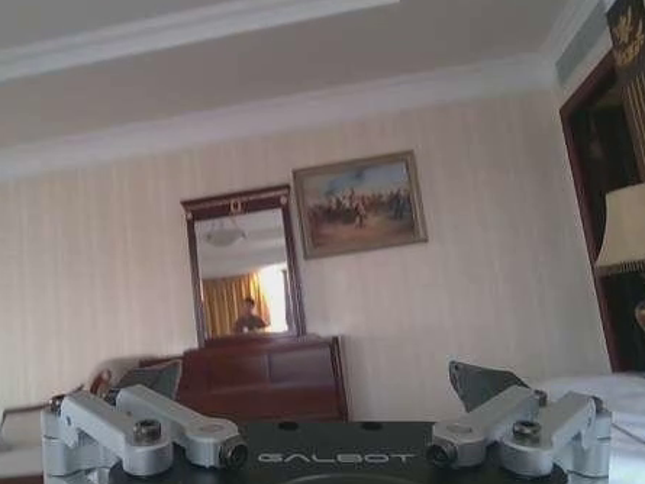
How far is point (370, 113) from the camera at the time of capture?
363.8cm

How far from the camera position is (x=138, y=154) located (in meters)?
3.734

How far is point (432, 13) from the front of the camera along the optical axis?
2.922m

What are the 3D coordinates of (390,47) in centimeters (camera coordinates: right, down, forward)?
(37.8, -109.1, 319.7)

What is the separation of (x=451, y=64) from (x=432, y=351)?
5.762 feet

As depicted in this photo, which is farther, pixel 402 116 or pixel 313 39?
pixel 402 116

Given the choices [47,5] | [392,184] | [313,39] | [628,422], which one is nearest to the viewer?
[628,422]

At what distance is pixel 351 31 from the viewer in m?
2.970

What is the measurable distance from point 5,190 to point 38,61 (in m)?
1.310

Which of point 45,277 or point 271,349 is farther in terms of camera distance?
point 45,277

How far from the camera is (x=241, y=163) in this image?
3.669m

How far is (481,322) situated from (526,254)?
1.589 ft

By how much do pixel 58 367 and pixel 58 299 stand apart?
442 millimetres

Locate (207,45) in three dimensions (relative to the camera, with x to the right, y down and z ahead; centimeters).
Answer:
(-58.6, -100.6, 287.0)

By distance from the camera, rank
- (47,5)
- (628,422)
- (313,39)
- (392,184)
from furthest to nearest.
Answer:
(392,184)
(313,39)
(47,5)
(628,422)

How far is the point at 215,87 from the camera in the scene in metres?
3.345

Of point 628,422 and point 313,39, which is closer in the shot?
point 628,422

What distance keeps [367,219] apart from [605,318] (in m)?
1.442

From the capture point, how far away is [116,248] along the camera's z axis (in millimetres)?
3657

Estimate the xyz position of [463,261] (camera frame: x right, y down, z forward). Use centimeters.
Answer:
(83.7, 11.8, 345.4)

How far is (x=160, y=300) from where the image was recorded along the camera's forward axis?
3584 mm

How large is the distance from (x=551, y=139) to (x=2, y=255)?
3628mm

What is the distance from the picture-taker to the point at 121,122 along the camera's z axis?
363.0 cm
